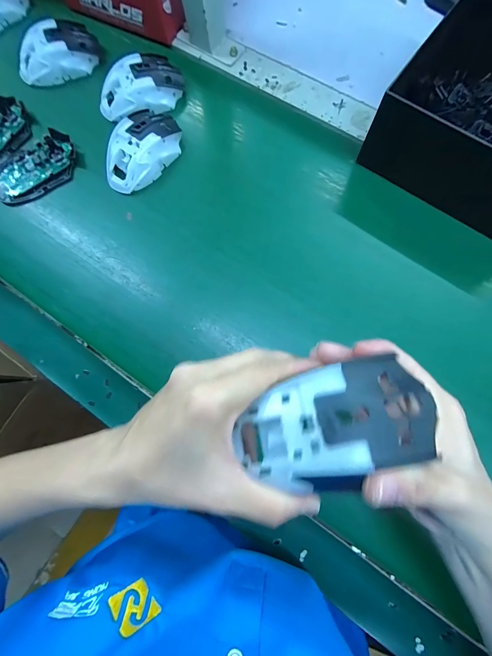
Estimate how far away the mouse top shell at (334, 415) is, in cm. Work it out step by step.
Edges: (241, 464), (432, 395)
Real size ≈ 11.0 cm
Size in pixels = √((432 - 241)² + (464 - 395)²) = 203 px
Focal length ≈ 290 px
Distance = focal length × real size / size in pixels = 290 × 11.0 / 203 = 15.7 cm
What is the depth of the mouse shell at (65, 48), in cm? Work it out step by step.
Edges: (19, 52), (102, 52)
Real size ≈ 11.3 cm
Size in pixels = 102 - 19 = 83 px
Distance = focal length × real size / size in pixels = 290 × 11.3 / 83 = 39.5 cm
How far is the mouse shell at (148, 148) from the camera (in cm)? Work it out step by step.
Edges: (142, 111), (142, 189)
Real size ≈ 9.8 cm
Size in pixels = 189 - 111 = 78 px
Distance = focal length × real size / size in pixels = 290 × 9.8 / 78 = 36.4 cm
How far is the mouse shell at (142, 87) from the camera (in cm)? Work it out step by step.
Edges: (102, 88), (185, 88)
Real size ≈ 10.9 cm
Size in pixels = 185 - 102 = 83 px
Distance = focal length × real size / size in pixels = 290 × 10.9 / 83 = 38.1 cm
